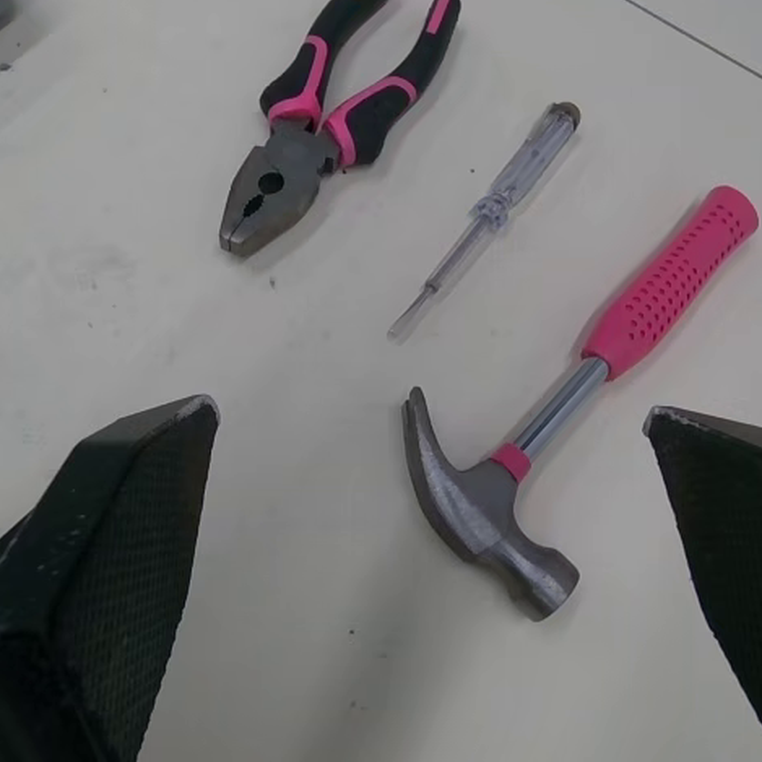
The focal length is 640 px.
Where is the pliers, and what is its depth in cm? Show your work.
Location: (273, 192)
Edge pixels: (279, 78), (381, 151)
Size in the image = √((381 − 279)² + (151 − 78)²) = 125 px
Physical size ≈ 4.6 cm
Depth = focal length × physical size ÷ size in the image = 640 × 4.6 ÷ 125 = 23.6 cm
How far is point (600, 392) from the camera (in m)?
0.221
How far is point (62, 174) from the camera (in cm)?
21.7
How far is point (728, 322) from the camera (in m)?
0.241
